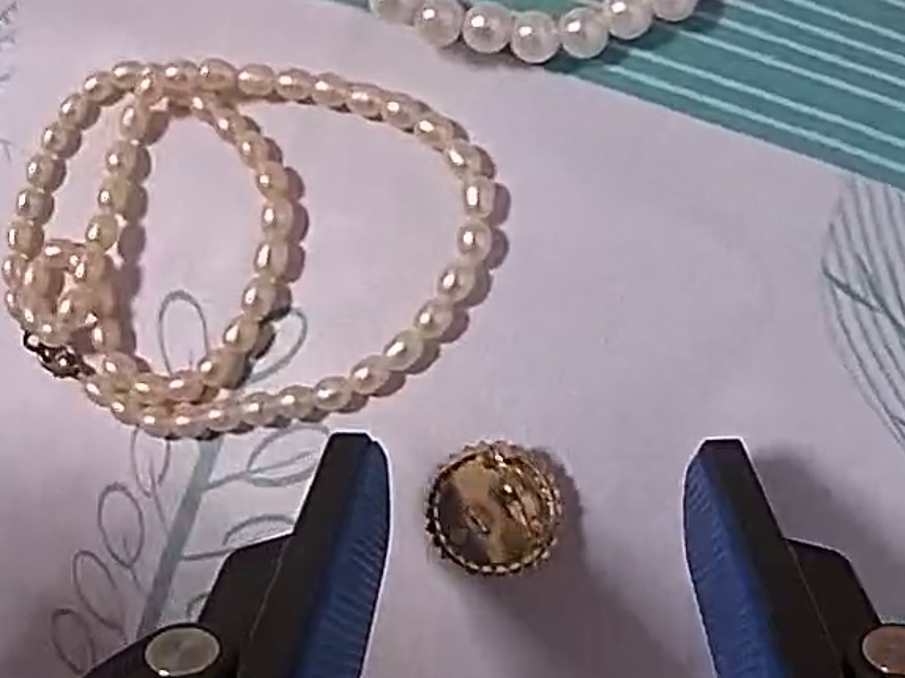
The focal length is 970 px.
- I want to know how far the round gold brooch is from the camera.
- 133 millimetres
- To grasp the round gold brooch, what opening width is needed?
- 19 millimetres
